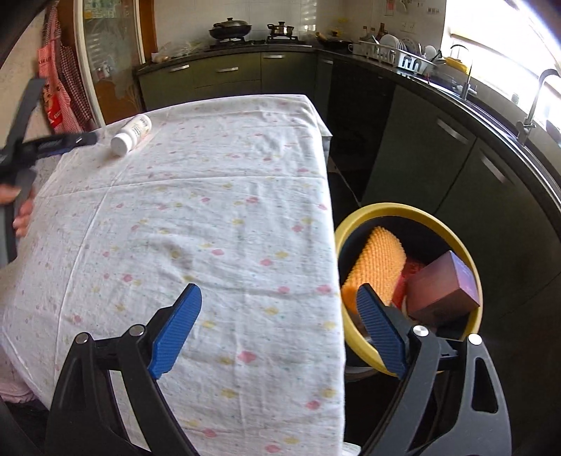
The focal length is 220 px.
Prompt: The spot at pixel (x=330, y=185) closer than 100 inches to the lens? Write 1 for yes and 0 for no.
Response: 1

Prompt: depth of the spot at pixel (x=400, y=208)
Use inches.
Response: 10.9 inches.

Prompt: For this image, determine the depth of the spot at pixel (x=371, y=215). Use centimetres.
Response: 27.5 centimetres.

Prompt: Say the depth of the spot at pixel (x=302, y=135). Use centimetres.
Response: 30.3 centimetres.

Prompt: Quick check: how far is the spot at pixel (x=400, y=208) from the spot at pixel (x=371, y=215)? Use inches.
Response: 2.0 inches.

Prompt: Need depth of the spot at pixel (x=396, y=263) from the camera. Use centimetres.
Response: 24.2 centimetres.

